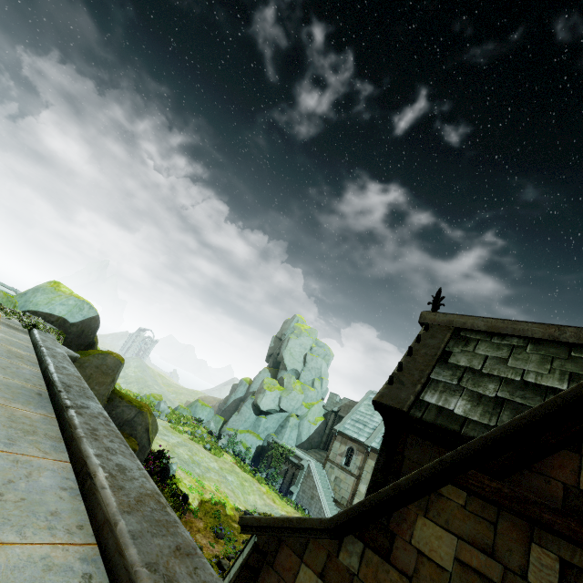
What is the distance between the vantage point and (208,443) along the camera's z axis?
90.2 ft

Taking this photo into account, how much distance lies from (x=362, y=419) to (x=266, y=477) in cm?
1193

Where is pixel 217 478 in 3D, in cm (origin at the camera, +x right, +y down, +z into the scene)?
(-564, 1422, 2214)

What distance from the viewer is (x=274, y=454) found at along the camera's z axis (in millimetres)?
31516

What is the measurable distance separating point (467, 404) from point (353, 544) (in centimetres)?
328

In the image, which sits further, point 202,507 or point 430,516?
point 202,507

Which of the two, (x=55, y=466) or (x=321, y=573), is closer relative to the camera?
(x=55, y=466)

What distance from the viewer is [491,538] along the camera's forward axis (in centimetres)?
407

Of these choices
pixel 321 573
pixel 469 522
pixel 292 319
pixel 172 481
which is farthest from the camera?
pixel 292 319

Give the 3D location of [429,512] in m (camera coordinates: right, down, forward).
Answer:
(2.18, 3.49, 4.61)

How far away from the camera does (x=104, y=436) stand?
362cm

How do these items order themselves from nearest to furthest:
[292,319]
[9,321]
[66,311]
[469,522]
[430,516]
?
[469,522], [430,516], [9,321], [66,311], [292,319]

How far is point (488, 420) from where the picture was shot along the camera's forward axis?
536 cm

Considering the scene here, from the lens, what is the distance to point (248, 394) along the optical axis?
41.5m

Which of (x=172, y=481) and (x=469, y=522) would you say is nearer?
(x=469, y=522)

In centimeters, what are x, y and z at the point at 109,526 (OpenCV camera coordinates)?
(-136, 176, 218)

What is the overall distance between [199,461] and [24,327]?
18.6 metres

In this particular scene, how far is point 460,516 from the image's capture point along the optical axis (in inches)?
172

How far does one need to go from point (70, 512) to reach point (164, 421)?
97.5ft

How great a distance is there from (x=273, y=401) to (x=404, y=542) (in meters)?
33.0

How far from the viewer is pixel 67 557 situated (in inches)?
78.8

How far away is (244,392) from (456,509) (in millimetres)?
40637

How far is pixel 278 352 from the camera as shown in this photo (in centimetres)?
4372
